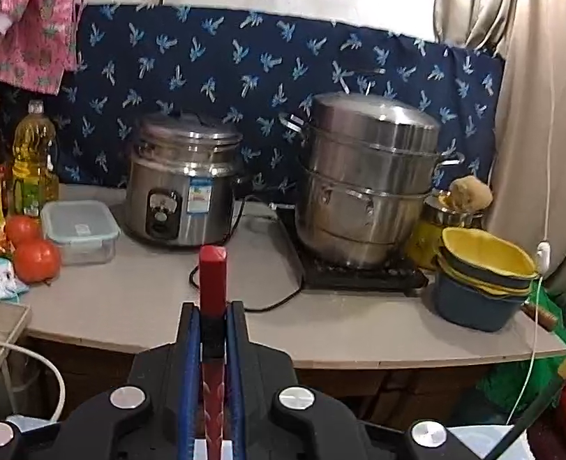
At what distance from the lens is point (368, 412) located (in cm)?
94.3

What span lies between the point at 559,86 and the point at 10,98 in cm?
148.2

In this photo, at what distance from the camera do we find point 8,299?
0.572 meters

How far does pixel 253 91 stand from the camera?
1.053 m

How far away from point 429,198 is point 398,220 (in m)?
0.251

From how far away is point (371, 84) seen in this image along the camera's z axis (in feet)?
3.567

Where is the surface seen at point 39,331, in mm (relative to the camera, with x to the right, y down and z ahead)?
(-365, 163, 567)

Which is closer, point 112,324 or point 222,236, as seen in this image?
point 112,324

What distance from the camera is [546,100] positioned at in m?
0.972

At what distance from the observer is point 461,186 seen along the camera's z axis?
98.4 centimetres

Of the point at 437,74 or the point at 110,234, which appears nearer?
the point at 110,234

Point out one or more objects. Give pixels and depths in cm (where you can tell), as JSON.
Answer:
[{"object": "table", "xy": [142, 308], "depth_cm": 69.0}, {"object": "red chopstick", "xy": [211, 280]}, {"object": "rice cooker", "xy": [183, 188], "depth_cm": 82.9}]

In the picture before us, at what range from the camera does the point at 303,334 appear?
0.718 m

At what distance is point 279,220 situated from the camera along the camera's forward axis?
1.130 metres

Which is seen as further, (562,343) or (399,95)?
(399,95)

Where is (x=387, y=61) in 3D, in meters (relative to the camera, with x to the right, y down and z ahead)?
(0.293, -0.441, 1.069)

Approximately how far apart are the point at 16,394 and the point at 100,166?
0.671 metres

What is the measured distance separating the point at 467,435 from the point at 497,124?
0.835 m
